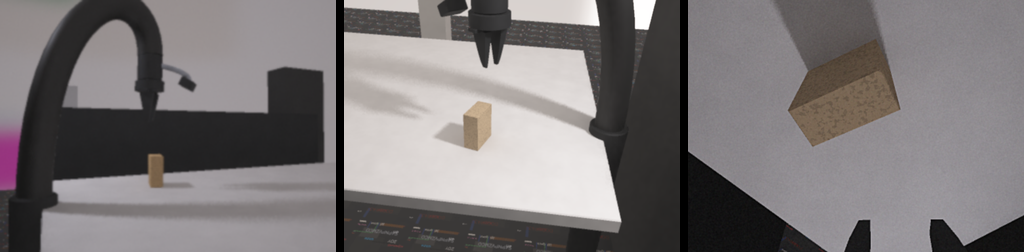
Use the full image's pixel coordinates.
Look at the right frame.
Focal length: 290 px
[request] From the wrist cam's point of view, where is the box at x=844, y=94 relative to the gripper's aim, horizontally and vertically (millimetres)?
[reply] left: 30 mm / up: 20 mm
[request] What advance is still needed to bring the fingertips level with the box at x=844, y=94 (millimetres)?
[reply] 89 mm
